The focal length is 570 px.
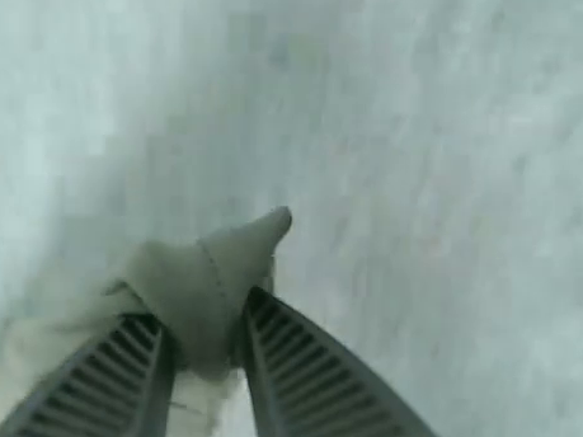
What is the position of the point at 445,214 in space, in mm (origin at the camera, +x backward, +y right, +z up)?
(-282, 73, 2)

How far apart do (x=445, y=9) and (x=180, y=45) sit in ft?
0.443

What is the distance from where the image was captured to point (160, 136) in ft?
0.989

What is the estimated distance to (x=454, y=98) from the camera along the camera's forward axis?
283mm

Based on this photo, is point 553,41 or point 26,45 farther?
point 26,45

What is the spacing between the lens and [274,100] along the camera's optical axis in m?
0.294

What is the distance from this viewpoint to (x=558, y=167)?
276 millimetres

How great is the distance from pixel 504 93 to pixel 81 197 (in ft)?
0.730

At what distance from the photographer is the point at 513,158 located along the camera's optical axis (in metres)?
0.279

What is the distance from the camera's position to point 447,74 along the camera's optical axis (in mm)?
283

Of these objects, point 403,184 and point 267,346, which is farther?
point 403,184

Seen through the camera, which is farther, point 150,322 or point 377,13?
point 377,13

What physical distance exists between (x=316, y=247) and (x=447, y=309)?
68 mm

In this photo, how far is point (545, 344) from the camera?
274 millimetres

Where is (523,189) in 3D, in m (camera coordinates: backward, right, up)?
(-0.278, 0.108, 0.014)

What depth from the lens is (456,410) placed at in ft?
0.911

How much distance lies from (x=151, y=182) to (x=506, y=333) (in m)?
0.189
